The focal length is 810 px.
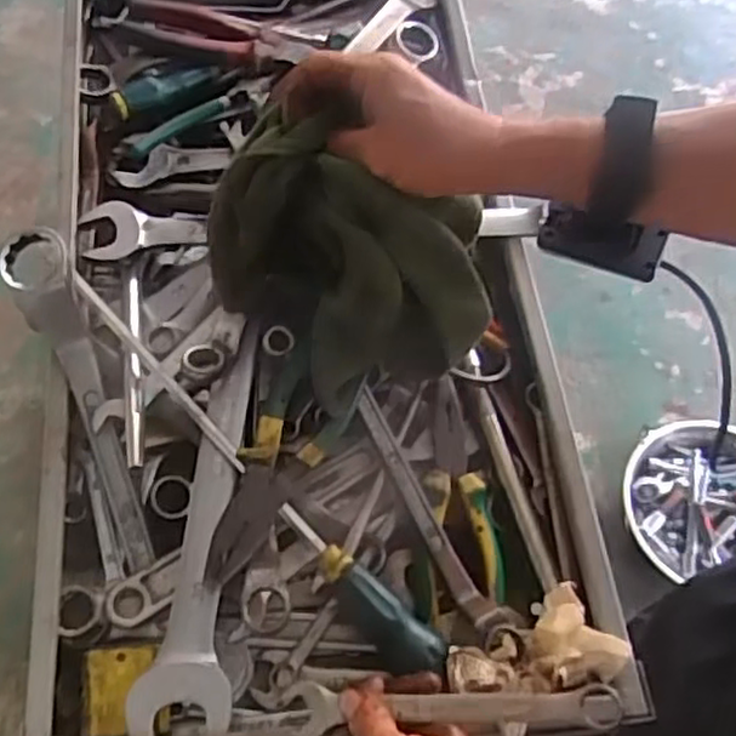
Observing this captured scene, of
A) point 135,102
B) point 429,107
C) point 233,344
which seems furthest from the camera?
point 135,102

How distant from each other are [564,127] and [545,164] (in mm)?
21

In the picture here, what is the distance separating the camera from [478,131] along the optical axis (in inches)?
16.94

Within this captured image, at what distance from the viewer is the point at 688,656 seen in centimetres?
61.5

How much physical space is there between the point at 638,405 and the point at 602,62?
73.5 centimetres

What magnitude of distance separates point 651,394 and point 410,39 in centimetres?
91.5

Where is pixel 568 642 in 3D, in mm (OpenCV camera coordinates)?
(112, 154, 474)

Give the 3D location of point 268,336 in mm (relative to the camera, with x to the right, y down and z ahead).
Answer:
(-66, -21, 529)

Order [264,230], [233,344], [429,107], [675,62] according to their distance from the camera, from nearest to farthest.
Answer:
[429,107] → [264,230] → [233,344] → [675,62]

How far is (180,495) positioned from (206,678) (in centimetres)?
13.0

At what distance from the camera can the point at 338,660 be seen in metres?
0.519

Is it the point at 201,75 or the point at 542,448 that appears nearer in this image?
the point at 542,448

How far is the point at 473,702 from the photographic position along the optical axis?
1.459 feet

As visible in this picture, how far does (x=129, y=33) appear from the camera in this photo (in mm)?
638

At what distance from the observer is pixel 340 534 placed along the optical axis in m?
0.526

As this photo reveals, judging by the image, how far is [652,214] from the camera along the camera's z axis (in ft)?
1.444

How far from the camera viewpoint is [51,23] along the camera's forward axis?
5.177 feet

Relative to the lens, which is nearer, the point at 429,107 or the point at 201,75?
the point at 429,107

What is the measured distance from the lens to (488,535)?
0.529m

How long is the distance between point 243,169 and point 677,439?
1030 millimetres

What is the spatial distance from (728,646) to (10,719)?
1.027 meters

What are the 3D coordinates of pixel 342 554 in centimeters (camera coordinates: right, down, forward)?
(-1.7, 11.5, 50.6)

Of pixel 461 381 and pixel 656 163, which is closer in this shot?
pixel 656 163
